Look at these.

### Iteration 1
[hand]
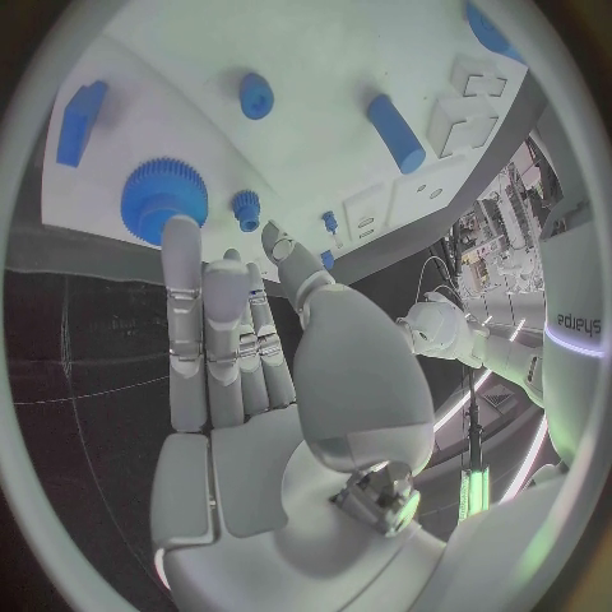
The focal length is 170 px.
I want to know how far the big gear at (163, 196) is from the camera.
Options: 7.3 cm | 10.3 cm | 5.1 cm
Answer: 7.3 cm
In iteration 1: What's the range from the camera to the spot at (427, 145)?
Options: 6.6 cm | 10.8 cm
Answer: 10.8 cm

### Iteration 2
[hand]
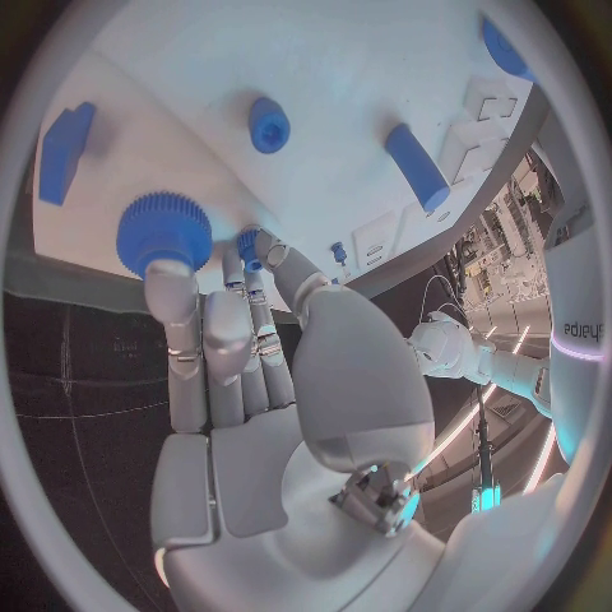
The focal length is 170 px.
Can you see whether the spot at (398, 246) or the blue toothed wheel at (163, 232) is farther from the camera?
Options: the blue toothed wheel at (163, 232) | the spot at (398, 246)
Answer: the spot at (398, 246)
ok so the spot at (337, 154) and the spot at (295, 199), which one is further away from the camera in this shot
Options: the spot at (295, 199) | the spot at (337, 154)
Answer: the spot at (295, 199)
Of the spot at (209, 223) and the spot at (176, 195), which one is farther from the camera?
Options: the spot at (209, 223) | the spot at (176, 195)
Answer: the spot at (209, 223)

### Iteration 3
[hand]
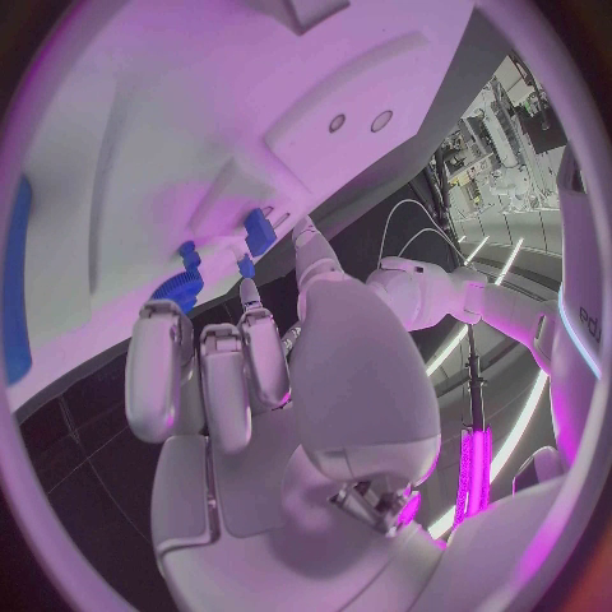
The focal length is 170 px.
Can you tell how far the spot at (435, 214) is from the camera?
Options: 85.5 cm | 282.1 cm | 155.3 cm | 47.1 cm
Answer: 47.1 cm
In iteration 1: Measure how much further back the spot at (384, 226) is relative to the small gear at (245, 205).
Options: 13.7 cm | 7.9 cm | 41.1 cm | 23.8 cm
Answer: 13.7 cm
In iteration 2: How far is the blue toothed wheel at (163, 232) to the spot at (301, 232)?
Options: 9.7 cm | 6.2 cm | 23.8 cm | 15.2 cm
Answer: 9.7 cm
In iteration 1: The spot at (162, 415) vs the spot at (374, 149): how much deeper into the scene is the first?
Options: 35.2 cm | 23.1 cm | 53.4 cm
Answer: 35.2 cm
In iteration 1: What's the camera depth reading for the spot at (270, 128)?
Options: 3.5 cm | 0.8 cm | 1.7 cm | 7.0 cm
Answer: 7.0 cm
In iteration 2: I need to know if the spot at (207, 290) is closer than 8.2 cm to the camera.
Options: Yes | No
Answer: No
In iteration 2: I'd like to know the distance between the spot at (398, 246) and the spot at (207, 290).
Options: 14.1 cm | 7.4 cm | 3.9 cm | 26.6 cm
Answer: 26.6 cm
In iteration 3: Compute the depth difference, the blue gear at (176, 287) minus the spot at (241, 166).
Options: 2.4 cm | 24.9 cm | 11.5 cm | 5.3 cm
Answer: 5.3 cm
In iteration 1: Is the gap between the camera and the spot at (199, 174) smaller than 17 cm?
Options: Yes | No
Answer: Yes
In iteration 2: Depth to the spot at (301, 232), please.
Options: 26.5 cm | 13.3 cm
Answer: 13.3 cm
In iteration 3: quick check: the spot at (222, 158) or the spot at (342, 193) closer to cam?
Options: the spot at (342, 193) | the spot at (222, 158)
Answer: the spot at (222, 158)
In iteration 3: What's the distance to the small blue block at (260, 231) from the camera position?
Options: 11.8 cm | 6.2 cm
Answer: 11.8 cm
